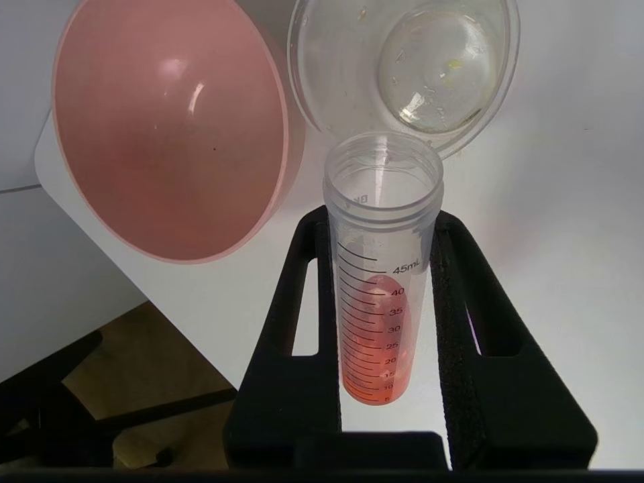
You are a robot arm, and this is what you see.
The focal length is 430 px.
depth from camera for the red tube at (377, 322)
No need to be exact.
13 cm
Find the depth of the spot at (448, 177). No need to be exact.
26 cm
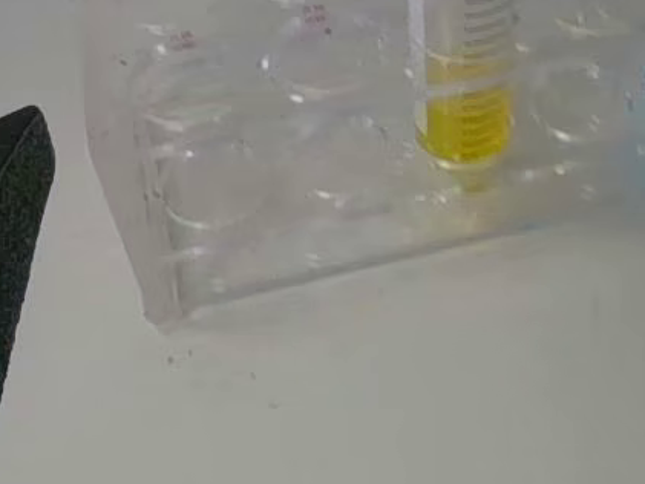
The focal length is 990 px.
depth from camera for the spot at (118, 155)
No need to be exact.
34 cm
Find the depth of the spot at (259, 80). No need to be exact.
35 cm
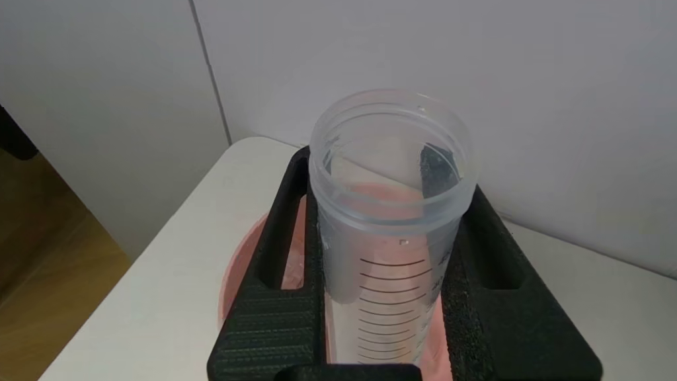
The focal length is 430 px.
depth from camera for the spot at (34, 356)
No need to be exact.
113 cm
Find the depth of the spot at (666, 348). No need to be exact.
29 cm
